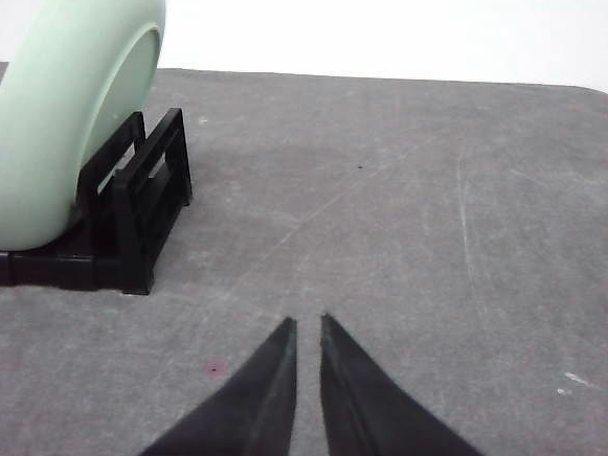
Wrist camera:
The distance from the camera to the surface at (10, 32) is 27 in.
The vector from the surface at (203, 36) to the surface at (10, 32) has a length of 11 in.
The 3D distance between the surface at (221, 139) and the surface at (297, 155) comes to 3 in.
